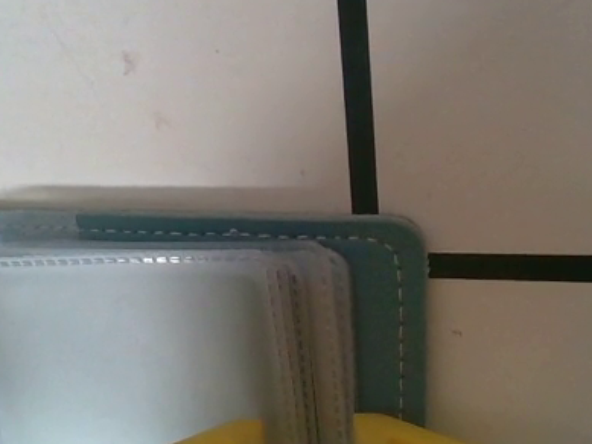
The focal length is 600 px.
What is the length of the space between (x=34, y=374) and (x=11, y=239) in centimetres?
2.4

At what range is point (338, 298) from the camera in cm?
8.7

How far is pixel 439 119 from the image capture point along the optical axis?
0.267ft

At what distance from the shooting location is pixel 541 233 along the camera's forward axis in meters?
0.082

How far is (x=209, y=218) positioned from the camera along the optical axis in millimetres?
96

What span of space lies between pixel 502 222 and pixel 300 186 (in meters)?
0.029

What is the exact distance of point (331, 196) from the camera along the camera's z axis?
89mm

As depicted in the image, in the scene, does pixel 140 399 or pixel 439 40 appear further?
pixel 140 399

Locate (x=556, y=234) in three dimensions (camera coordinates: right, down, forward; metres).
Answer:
(0.035, 0.002, 0.081)

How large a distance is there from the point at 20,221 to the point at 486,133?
0.080 m

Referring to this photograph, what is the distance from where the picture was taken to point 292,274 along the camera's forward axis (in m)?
0.087

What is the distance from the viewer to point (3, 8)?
0.096 meters

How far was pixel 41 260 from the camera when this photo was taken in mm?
97

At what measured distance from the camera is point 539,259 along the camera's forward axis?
0.083 metres

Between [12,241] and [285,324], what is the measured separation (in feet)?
0.168

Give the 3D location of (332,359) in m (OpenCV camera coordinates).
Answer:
(0.005, 0.020, 0.089)

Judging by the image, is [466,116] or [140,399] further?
[140,399]

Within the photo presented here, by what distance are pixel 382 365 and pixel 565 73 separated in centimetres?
4.7

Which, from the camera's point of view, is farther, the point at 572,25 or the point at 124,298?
the point at 124,298

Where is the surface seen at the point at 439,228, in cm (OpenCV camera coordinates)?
(2.0, 0.1, 8.6)
